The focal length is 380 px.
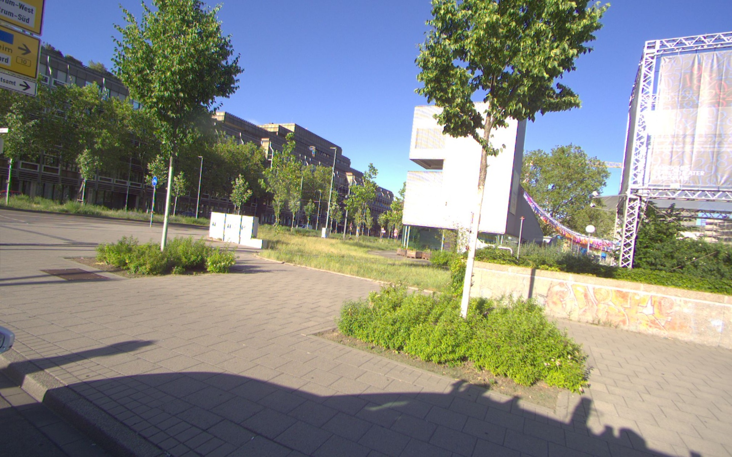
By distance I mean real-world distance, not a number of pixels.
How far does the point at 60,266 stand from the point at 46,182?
6271 cm

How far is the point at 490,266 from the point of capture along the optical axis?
8.77 m

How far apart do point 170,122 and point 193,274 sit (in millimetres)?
3432

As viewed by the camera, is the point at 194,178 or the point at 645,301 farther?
the point at 194,178

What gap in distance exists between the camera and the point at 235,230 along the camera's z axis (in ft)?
63.5

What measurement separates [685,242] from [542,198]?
57.9m

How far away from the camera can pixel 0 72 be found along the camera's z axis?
907 cm

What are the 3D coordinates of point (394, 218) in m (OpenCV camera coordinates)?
(3.26, -2.48, 46.54)

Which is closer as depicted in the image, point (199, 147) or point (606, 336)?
point (606, 336)

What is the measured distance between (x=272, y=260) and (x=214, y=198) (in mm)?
63921

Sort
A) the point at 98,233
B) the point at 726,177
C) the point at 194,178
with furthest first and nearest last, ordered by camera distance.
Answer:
the point at 194,178 > the point at 98,233 > the point at 726,177

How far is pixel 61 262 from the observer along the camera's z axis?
7.86 metres

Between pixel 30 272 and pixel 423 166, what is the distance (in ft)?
115

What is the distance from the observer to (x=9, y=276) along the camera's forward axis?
20.6ft

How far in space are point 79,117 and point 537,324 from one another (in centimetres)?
7423

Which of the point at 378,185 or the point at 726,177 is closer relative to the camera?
the point at 726,177

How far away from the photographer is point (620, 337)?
669cm

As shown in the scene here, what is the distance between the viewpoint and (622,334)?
708 centimetres

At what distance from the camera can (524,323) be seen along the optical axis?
499 centimetres

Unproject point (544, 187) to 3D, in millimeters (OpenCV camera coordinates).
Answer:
(32033, -9011, 68130)

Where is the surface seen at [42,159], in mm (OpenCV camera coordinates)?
(-46564, -10921, 53874)

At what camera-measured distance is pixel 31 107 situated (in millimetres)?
47523

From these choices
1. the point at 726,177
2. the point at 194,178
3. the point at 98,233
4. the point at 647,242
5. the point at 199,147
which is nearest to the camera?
the point at 199,147
